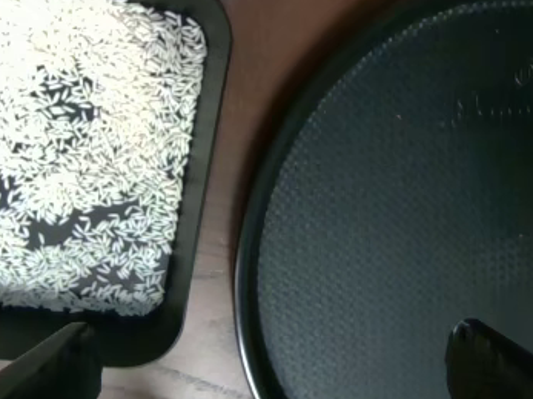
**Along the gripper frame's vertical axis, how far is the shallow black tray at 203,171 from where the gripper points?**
down: 4.7 centimetres

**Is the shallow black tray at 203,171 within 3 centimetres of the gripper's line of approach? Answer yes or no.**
no

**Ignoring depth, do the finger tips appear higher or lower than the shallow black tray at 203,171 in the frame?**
lower

